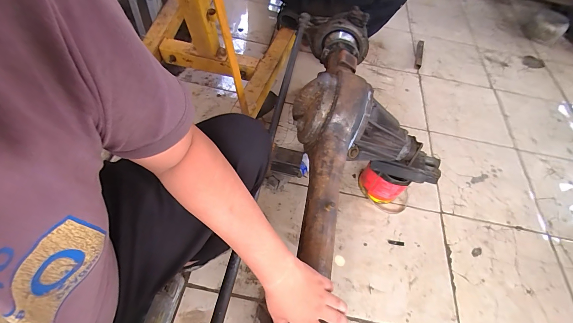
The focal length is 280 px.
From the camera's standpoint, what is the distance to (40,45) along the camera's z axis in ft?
0.502

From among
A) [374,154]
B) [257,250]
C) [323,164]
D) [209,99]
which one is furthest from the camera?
[209,99]

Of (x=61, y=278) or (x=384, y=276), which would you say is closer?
(x=61, y=278)

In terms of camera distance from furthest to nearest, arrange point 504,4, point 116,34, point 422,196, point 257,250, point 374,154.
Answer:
1. point 504,4
2. point 422,196
3. point 374,154
4. point 257,250
5. point 116,34

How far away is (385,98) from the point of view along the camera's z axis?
1284 mm

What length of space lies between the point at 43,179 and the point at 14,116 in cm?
5.0

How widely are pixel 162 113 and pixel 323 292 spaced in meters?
0.369

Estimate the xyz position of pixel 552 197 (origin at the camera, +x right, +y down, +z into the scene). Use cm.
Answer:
(100.0, 13.7, 105.7)

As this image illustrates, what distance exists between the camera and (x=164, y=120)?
28.3cm

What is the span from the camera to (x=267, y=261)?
1.324 feet

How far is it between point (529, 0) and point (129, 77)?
2.073 metres

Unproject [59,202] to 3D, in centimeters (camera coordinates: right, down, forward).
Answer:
(-16.8, 3.0, 20.7)

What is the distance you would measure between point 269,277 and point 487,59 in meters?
1.565

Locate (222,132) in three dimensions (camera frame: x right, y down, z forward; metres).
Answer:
(-0.111, -0.051, 0.489)

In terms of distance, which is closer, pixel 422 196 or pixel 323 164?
pixel 323 164

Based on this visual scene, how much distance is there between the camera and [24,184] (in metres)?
0.179

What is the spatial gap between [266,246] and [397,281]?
636 mm

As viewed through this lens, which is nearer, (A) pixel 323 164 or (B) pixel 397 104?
(A) pixel 323 164

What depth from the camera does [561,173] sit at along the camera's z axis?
3.539 ft

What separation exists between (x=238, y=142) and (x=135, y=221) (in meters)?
0.203

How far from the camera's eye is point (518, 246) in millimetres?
950

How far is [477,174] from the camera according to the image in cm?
107.5

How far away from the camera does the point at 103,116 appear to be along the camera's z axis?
21.4cm
